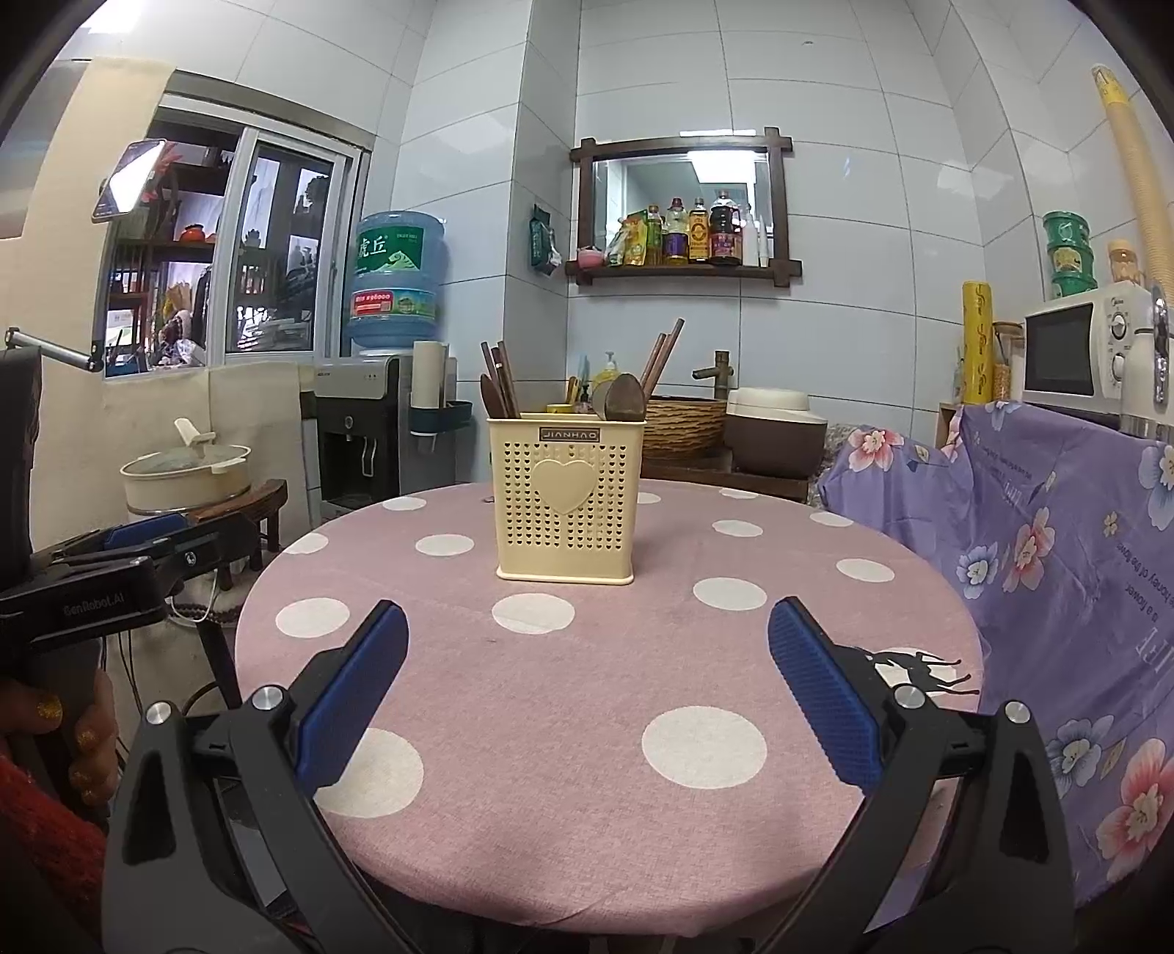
Input: The cream perforated utensil holder: how wide? No need to be exact. Tell me briefly.
Output: 5 inches or so.
